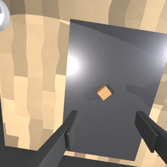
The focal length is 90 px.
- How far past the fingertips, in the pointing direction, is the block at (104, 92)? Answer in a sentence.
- The forward distance from the fingertips along the gripper's pointing direction to the block at (104, 92) is 18.2 cm.
